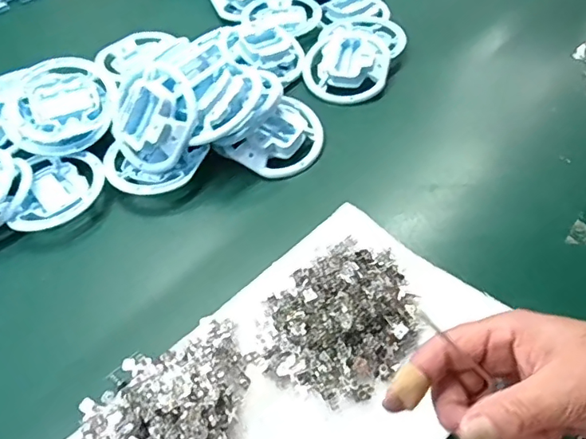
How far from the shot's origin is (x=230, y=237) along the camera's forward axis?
497 millimetres

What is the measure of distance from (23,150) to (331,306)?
0.357m

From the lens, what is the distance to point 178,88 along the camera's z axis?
490 millimetres

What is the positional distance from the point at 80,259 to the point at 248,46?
0.312 meters

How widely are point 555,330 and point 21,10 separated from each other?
2.855 feet

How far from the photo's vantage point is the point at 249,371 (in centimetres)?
37.2

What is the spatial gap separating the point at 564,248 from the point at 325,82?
12.54 inches

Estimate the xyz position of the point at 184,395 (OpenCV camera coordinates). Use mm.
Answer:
(-71, 115, 333)

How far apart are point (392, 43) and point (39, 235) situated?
457 mm

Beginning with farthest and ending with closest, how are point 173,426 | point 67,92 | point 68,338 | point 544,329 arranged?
point 67,92 > point 68,338 > point 173,426 > point 544,329

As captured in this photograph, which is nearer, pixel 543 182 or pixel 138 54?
pixel 543 182

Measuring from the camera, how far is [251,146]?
1.703ft

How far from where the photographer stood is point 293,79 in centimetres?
62.1

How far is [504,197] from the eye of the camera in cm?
47.7

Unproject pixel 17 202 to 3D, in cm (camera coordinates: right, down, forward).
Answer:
(-26.6, -1.6, 49.5)

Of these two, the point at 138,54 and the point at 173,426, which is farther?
the point at 138,54

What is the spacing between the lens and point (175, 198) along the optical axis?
0.514 meters

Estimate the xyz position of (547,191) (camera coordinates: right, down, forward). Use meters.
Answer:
(0.244, -0.027, 0.482)

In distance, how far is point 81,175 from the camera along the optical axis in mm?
520

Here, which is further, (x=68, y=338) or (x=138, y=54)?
(x=138, y=54)

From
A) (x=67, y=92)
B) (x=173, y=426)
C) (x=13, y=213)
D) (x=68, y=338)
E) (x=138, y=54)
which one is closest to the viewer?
(x=173, y=426)

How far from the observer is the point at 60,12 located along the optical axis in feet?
2.653

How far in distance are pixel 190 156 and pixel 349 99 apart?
199 mm
